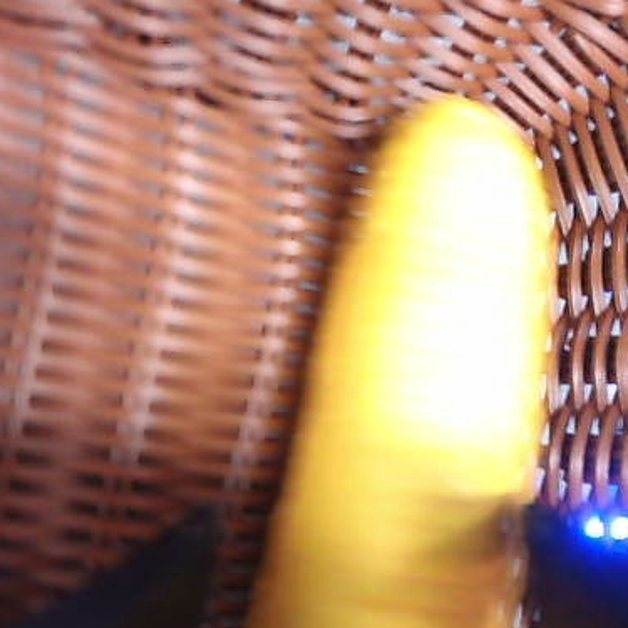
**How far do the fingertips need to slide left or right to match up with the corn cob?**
Right 0.3 inches.

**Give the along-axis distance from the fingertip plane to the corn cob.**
Approx. 0.3 inches.

